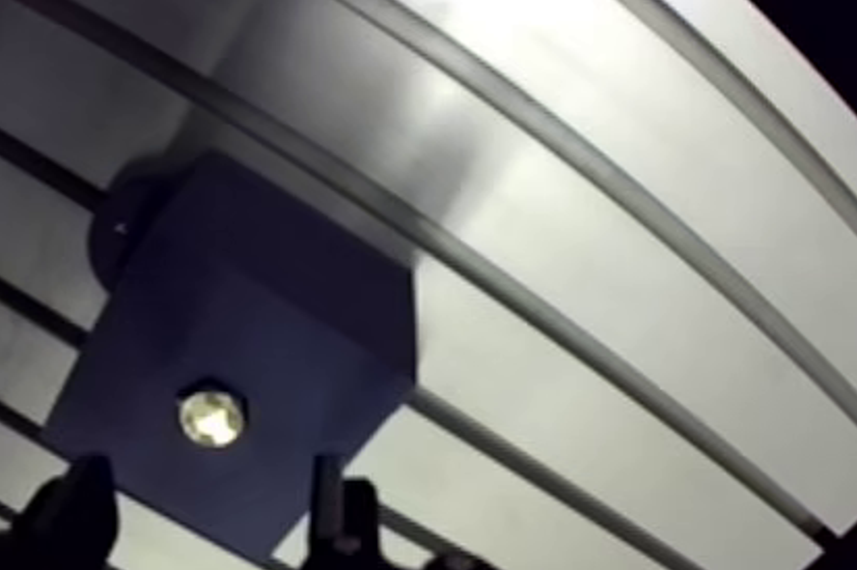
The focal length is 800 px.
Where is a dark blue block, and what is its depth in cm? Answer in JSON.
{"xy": [262, 307], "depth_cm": 18.6}
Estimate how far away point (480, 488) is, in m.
0.296
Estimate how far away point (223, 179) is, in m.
0.217
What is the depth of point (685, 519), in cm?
29.8
